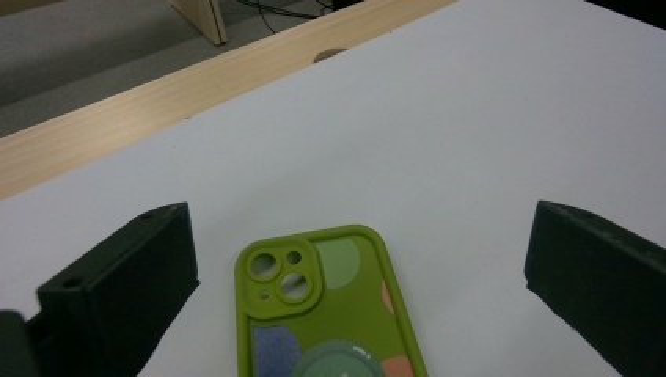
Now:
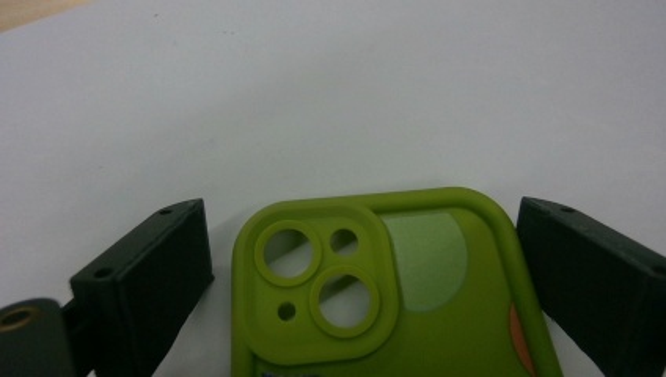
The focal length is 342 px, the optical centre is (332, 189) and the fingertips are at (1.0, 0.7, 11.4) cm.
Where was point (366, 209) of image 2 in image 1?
[304, 240]
